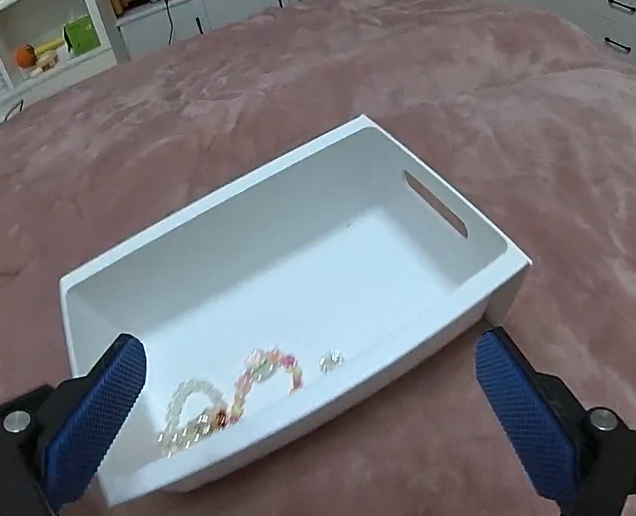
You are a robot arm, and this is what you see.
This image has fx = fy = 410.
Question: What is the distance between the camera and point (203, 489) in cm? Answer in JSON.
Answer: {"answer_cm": 26.3}

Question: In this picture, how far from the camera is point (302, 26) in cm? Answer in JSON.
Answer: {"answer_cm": 85.8}

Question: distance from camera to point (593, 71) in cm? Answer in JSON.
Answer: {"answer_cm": 51.3}

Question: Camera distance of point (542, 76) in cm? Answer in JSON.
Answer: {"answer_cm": 51.3}

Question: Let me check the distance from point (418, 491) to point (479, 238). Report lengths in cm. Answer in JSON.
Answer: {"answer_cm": 17.9}

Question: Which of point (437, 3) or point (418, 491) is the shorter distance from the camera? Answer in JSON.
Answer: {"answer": "point (418, 491)"}

